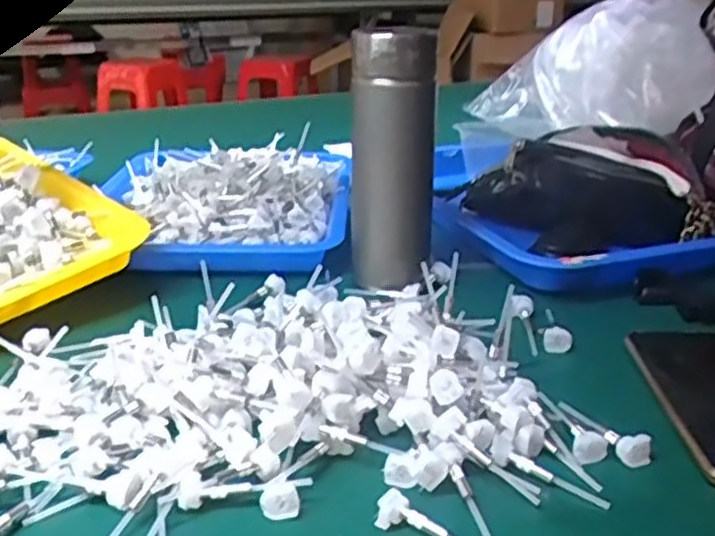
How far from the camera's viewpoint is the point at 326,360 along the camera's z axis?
17.68 inches

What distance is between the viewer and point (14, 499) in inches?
15.60

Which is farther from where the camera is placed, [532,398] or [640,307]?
[640,307]

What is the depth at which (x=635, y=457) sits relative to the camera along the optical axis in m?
0.422

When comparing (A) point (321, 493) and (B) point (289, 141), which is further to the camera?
(B) point (289, 141)

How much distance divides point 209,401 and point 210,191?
316 mm

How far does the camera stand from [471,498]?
15.43 inches

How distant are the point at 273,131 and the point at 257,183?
5.89 inches

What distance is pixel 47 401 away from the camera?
44.5cm

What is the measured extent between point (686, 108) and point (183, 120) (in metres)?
0.553

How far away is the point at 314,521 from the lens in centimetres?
38.5

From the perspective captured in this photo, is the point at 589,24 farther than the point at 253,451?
Yes

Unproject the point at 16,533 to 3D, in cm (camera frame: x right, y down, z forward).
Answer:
(-16.7, 13.0, 37.6)

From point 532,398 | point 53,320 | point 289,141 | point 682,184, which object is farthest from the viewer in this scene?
point 289,141

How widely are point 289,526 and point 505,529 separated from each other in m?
0.107

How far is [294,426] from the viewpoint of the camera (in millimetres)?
415

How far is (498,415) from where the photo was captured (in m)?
0.435

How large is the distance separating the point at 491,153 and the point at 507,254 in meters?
0.236

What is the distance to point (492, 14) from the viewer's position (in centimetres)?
222.2

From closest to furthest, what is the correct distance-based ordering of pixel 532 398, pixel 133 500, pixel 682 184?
pixel 133 500
pixel 532 398
pixel 682 184

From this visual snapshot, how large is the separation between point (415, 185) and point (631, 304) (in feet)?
0.634

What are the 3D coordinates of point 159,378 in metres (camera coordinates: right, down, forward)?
(-0.118, 0.066, 0.457)

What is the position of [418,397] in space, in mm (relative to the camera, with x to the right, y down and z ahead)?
(34, 73, 433)
